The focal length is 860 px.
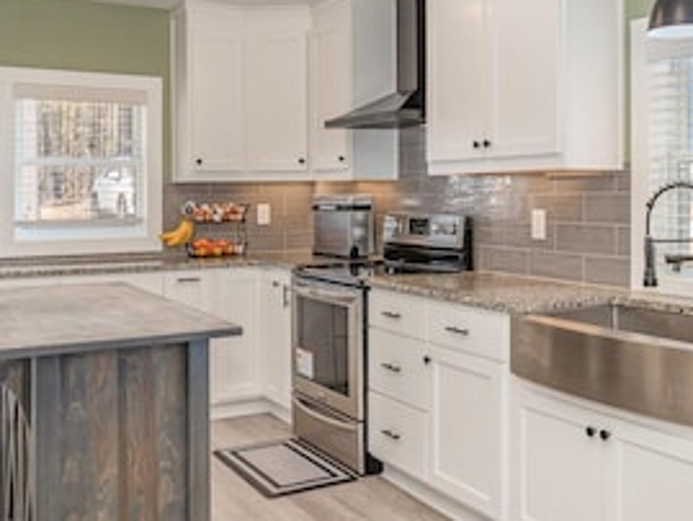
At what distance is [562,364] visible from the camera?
2684 mm

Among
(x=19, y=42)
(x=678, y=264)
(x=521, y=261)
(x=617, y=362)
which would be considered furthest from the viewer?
(x=19, y=42)

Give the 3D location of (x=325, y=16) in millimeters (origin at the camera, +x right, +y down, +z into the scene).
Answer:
(-115, -1410, 4861)

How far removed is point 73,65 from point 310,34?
1.37 meters

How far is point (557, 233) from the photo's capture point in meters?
3.61

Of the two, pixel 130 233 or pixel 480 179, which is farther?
pixel 130 233

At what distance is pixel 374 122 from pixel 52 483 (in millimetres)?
2532

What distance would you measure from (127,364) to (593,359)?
1.35 m

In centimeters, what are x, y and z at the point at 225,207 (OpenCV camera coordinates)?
(-73, -34, 532)

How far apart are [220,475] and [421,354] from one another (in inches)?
45.1

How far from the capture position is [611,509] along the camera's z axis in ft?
8.48

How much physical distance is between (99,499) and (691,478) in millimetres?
1613

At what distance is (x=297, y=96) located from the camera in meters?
5.04

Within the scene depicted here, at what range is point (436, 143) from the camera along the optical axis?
385 centimetres

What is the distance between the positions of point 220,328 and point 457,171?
1646mm

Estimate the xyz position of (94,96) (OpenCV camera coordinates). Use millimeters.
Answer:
(-1456, -960, 5006)

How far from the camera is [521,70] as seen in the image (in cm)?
330

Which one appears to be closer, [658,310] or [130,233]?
[658,310]

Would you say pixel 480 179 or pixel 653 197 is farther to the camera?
pixel 480 179

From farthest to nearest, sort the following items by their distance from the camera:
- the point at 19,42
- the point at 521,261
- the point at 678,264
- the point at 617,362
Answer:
1. the point at 19,42
2. the point at 521,261
3. the point at 678,264
4. the point at 617,362

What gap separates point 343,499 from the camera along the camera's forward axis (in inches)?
145

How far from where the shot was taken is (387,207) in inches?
194

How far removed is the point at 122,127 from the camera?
5123 mm
